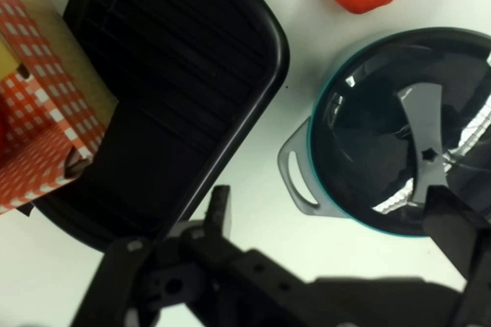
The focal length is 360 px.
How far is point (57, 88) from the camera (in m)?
0.177
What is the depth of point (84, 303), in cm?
8.7
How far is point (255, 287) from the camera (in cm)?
8.5
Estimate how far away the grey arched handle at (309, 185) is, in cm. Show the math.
Real span ≈ 5.1 cm
Edges: (291, 136), (321, 215)
Apparent span = √((321 − 291)² + (215 − 136)²) = 85 px
Distance from the camera = focal length × real span / apparent span = 360 × 5.1 / 85 = 21.6 cm
